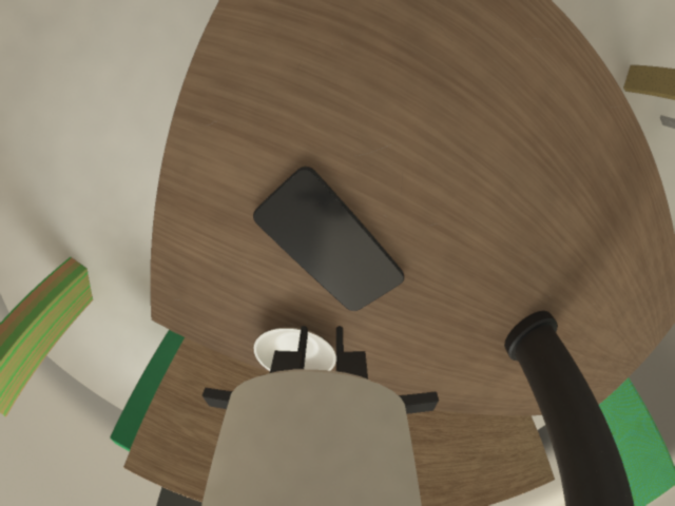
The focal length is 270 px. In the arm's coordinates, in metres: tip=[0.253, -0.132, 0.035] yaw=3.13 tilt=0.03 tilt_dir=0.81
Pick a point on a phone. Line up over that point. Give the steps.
Phone: pixel (328, 239)
Where the gripper would land: (329, 247)
Offset right in the image ≈ -0.001 m
Offset up in the image ≈ 0.008 m
Image right, in the arm's axes = (cos(yaw), sin(yaw)) = (cos(3.13), sin(3.13)) = (-1.000, 0.012)
Image up, in the arm's axes = (-sin(yaw), cos(yaw)) = (-0.012, -1.000)
Move = offset right · image right + offset up · image up = -0.001 · (-1.000, 0.012) + 0.008 · (-0.012, -1.000) = (0.001, -0.008) m
Goal = tip + move = (0.253, -0.132) + (0.001, -0.008) = (0.254, -0.140) m
Distance to move = √(0.001² + (-0.008)²) = 0.008 m
Lined up to begin with (within 0.02 m)? 0.008 < 0.02, so yes
